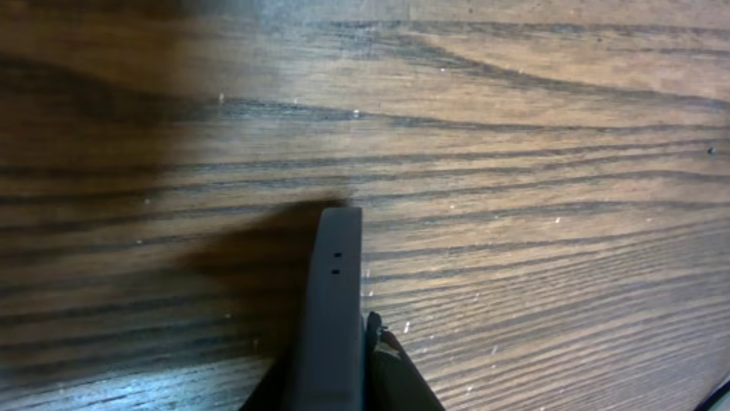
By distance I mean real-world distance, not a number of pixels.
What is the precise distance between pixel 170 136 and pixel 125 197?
12mm

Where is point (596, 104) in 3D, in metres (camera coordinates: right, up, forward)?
(0.056, 0.024, 0.109)

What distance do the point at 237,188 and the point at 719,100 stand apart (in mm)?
138

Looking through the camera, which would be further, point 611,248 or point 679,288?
point 679,288

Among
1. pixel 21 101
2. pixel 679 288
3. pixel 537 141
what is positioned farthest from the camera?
pixel 679 288

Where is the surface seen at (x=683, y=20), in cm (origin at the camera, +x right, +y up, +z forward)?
(7.8, 4.5, 11.0)

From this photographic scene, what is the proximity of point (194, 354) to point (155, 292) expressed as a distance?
17mm

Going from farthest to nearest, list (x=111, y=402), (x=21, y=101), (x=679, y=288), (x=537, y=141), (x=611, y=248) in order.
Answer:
1. (x=679, y=288)
2. (x=611, y=248)
3. (x=537, y=141)
4. (x=111, y=402)
5. (x=21, y=101)

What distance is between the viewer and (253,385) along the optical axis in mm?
97

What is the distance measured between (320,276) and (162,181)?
0.030 m

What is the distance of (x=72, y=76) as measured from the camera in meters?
0.061

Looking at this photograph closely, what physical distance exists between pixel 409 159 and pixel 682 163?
0.313 ft

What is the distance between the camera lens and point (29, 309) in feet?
0.231

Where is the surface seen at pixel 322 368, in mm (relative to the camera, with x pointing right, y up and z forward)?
(-6, -23, 64)

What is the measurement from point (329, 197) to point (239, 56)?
0.031 meters

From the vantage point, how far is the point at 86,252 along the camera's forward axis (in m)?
0.071

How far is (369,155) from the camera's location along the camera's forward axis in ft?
0.285

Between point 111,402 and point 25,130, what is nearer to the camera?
point 25,130

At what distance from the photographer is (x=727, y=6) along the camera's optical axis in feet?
0.379

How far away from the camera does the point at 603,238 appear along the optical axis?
5.21 inches

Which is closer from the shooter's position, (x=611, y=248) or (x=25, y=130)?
(x=25, y=130)

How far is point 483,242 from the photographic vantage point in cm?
11.1

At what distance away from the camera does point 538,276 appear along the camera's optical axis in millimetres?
126
